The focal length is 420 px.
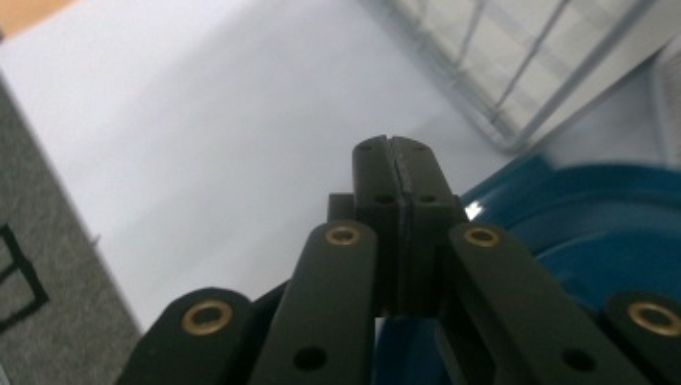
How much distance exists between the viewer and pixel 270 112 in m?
0.204

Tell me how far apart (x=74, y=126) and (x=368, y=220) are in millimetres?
191

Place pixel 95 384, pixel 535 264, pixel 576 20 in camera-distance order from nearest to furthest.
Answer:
1. pixel 535 264
2. pixel 576 20
3. pixel 95 384

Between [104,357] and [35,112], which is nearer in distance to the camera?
[35,112]

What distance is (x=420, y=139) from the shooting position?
19.2 cm

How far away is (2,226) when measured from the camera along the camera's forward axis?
3.028 feet

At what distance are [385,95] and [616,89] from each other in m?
0.109

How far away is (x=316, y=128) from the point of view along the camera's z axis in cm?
20.0

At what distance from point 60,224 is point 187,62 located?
0.877 metres

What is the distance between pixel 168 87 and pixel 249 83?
0.041m

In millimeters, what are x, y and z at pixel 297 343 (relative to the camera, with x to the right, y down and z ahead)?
(-6, 20, 55)

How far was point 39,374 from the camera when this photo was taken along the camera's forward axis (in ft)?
2.757

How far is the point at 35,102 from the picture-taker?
218 mm

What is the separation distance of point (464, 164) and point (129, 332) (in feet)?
2.813

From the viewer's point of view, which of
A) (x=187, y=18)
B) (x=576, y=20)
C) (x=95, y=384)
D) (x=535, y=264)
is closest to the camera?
(x=535, y=264)

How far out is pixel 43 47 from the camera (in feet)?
0.742

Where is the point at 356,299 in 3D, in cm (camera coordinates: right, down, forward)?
(0.3, 1.6, 6.2)

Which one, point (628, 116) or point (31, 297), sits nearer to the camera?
point (628, 116)

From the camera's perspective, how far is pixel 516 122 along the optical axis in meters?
0.177

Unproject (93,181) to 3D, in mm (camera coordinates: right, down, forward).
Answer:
(-117, -5, 203)

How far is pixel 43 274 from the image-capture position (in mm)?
889

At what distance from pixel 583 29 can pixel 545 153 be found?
0.060 metres

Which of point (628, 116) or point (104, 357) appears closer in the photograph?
point (628, 116)
